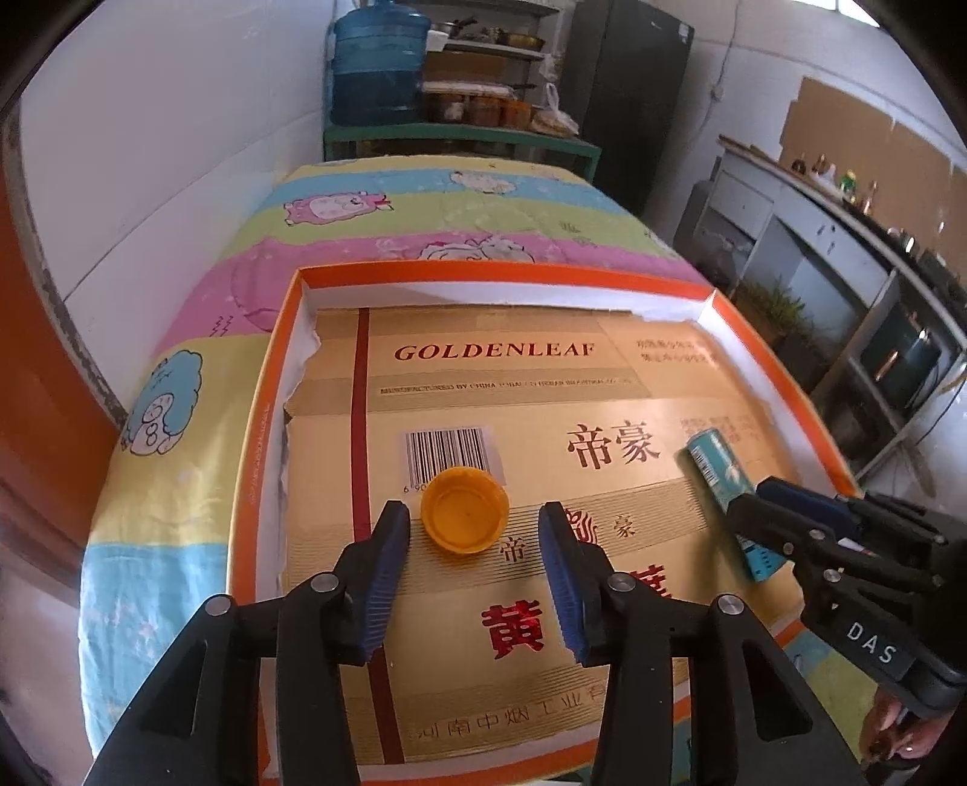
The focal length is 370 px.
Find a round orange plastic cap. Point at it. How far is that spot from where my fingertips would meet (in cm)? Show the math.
Where the fingertips would meet: at (475, 512), depth ≈ 13.1 cm
Round orange plastic cap: at (465, 508), depth ≈ 12.8 cm
Forward = object depth - fingertip depth = 12.8 - 13.1 = -0.3 cm
Right of the fingertips ≈ -0.4 cm
Down from the fingertips ≈ -0.2 cm
Straight-line distance = √(forward² + right² + down²) = √((-0.3)² + (-0.4)² + (-0.2)²) = 0.5 cm
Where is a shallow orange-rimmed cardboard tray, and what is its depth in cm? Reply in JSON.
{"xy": [378, 285], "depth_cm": 19.8}
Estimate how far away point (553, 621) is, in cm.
11.5
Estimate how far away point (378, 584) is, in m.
0.081
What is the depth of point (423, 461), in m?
0.144
